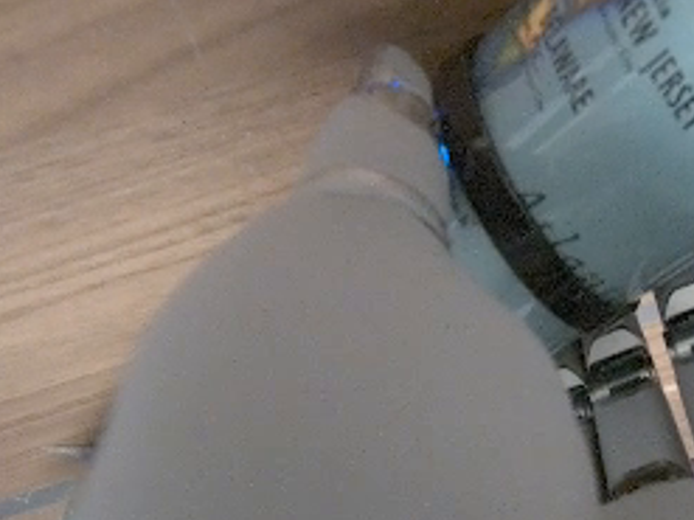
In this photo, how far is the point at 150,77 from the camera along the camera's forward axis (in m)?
0.149

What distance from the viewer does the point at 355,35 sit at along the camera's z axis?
140 millimetres

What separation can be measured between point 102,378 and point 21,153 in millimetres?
98

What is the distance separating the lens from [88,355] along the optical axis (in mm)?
231

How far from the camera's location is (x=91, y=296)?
0.207 metres

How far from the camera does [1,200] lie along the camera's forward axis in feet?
0.577

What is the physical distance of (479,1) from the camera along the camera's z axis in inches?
5.23

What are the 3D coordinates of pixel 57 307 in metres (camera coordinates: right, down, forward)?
(-0.074, 0.014, 0.210)

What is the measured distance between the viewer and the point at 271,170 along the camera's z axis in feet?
0.555

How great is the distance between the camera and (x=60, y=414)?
262mm

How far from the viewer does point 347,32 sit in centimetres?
14.0

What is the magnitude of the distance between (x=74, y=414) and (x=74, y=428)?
0.48 inches

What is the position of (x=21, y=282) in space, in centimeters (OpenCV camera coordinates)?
(-7.8, 0.7, 20.0)

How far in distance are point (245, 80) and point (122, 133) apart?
0.098ft

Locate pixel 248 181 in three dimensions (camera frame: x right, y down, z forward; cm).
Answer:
(-2.1, -1.7, 17.2)
